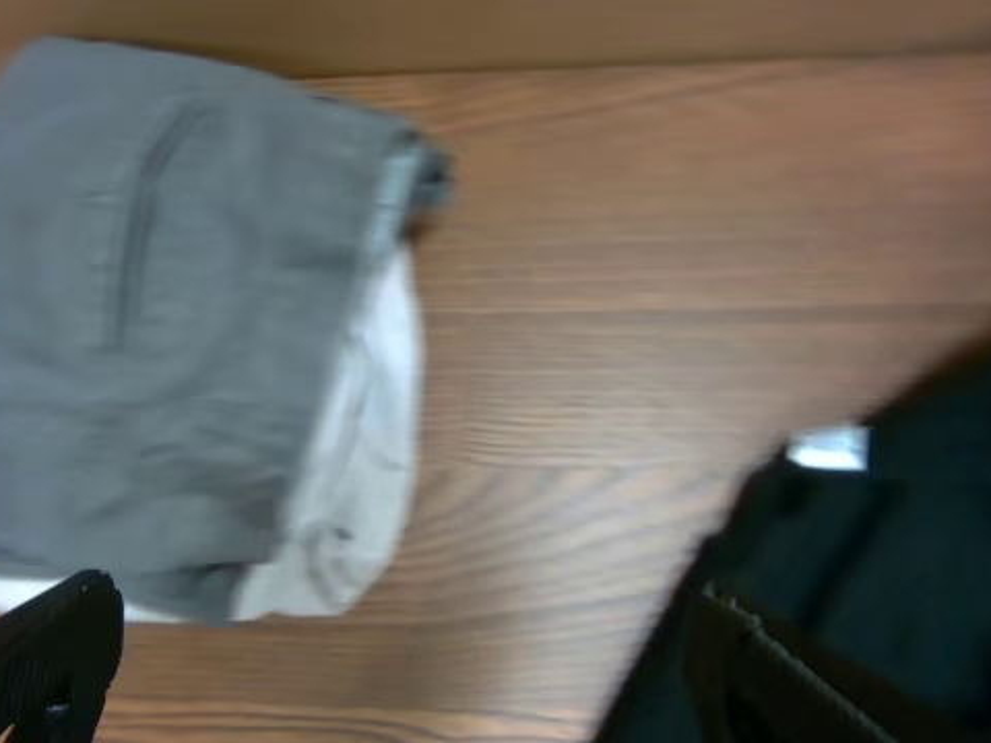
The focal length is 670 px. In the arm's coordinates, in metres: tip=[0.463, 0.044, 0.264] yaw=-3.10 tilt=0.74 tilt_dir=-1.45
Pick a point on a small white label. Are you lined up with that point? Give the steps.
Small white label: at (828, 446)
Where the gripper would land if it went straight down: (441, 578)
Gap right in the picture ≈ 0.204 m
Gap up in the picture ≈ 0.068 m
Picture right, in the arm's axes = (cos(yaw), sin(yaw)) = (cos(-3.10), sin(-3.10)) = (-0.999, -0.042)
Picture up, in the arm's axes = (-sin(yaw), cos(yaw)) = (0.042, -0.999)
Move = gap right × picture right + gap up × picture up = 0.204 × (-0.999, -0.042) + 0.068 × (0.042, -0.999) = (-0.201, -0.077) m
Target = tip + move = (0.463, 0.044) + (-0.201, -0.077) = (0.262, -0.033) m
Distance to move = √((-0.201)² + (-0.077)²) = 0.215 m
Lined up (within 0.02 m)? 0.215 ≥ 0.02, so no
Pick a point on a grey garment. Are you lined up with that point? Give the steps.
Grey garment: at (44, 424)
Where the gripper would land if it went straight down: (441, 578)
Gap right in the picture ≈ -0.162 m
Gap up in the picture ≈ 0.061 m
Picture right, in the arm's axes = (cos(yaw), sin(yaw)) = (cos(-3.10), sin(-3.10)) = (-0.999, -0.042)
Picture up, in the arm's axes = (-sin(yaw), cos(yaw)) = (0.042, -0.999)
Move = gap right × picture right + gap up × picture up = -0.162 × (-0.999, -0.042) + 0.061 × (0.042, -0.999) = (0.164, -0.054) m
Target = tip + move = (0.463, 0.044) + (0.164, -0.054) = (0.627, -0.010) m
Distance to move = √(0.164² + (-0.054)²) = 0.173 m
Lined up (within 0.02 m)? 0.173 ≥ 0.02, so no
